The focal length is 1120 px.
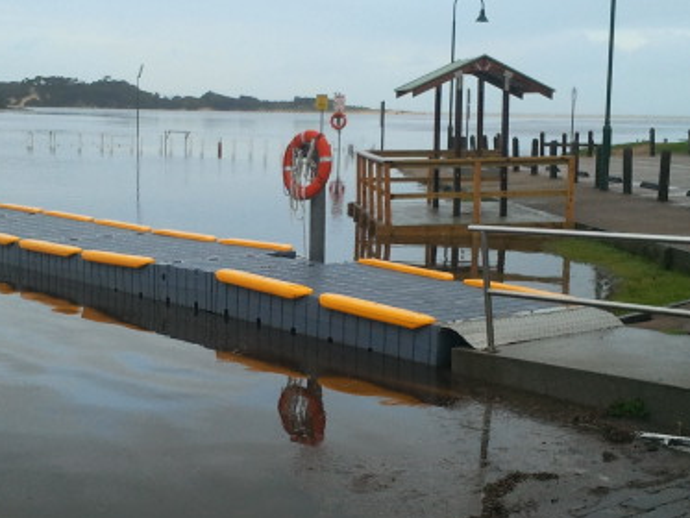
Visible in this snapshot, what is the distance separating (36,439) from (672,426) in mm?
4014

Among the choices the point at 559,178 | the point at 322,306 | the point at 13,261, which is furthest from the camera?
the point at 559,178

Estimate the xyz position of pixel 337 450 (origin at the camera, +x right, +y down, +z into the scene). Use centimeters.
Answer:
(-5, 119, 700)

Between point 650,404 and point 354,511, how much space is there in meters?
2.50

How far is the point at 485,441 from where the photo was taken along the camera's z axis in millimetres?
7169

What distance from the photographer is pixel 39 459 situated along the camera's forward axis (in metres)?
6.63

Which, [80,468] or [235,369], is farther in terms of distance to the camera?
[235,369]

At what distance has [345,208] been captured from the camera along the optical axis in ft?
94.1

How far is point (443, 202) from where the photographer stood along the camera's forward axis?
2485 cm

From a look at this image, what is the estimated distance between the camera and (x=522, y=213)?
21.7 metres

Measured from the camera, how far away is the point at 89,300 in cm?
1274

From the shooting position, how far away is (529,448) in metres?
6.95

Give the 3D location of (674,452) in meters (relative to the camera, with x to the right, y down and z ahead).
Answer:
(1.91, 1.12, 6.65)

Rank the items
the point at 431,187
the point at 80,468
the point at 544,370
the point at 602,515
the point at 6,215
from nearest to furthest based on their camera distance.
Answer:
the point at 602,515 → the point at 80,468 → the point at 544,370 → the point at 6,215 → the point at 431,187

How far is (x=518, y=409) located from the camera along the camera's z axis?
786cm

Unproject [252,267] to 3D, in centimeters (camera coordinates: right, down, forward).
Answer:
(-106, 10, 1276)

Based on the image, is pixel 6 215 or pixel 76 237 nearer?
pixel 76 237

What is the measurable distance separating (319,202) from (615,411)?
568 centimetres

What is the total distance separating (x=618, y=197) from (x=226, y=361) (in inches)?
639

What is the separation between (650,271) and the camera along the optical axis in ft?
46.7

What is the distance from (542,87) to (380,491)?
17.7 metres

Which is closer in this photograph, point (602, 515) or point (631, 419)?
point (602, 515)

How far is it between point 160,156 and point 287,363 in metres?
50.1
